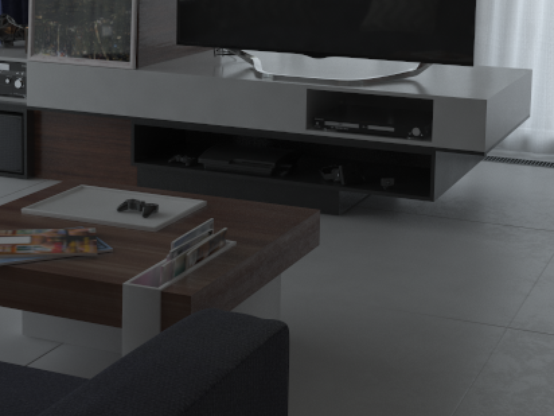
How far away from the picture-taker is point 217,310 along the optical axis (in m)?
2.03

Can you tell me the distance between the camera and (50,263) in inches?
110

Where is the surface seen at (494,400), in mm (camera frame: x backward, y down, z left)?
(-2955, 456, -522)

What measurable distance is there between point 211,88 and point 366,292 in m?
1.24

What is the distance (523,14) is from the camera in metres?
5.56

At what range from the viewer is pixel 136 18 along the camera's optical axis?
15.3 ft

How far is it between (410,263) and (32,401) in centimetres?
210

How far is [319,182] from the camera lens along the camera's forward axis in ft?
14.8

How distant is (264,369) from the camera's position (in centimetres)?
191

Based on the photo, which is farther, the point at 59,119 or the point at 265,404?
the point at 59,119

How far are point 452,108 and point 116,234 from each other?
64.5 inches

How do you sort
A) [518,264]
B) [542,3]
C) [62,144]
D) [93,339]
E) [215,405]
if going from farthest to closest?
[542,3] → [62,144] → [518,264] → [93,339] → [215,405]

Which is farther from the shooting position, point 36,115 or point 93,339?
point 36,115

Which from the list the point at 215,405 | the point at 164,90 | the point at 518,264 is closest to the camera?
the point at 215,405

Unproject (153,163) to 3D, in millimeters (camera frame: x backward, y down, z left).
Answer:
(-4764, -179, 493)

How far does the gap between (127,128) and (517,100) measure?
1.57 meters

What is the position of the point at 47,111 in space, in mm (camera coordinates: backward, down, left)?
(-4877, -399, 946)

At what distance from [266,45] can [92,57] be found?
2.35 feet

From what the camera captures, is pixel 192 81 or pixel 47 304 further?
pixel 192 81

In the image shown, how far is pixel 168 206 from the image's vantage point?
3.28 meters

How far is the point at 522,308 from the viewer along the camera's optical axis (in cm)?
360

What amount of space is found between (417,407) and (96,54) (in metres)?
2.39

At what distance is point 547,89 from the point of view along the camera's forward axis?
5580mm
